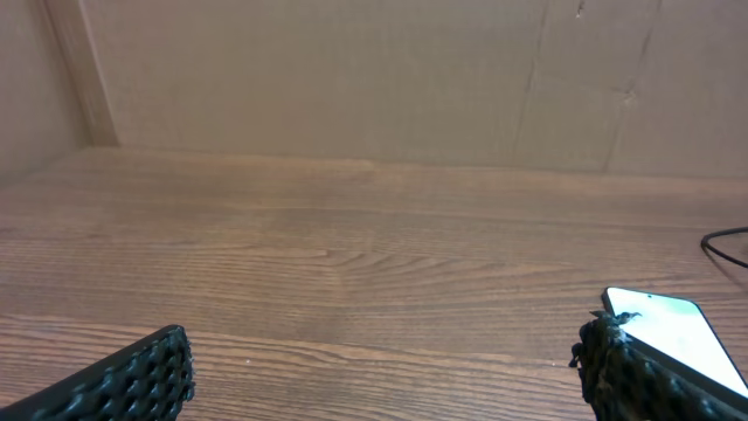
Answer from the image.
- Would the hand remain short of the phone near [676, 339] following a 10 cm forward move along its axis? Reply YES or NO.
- YES
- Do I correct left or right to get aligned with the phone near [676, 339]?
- Confirmed: right.
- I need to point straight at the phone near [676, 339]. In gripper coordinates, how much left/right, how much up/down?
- Move 24.1 cm to the right and 15.2 cm down.
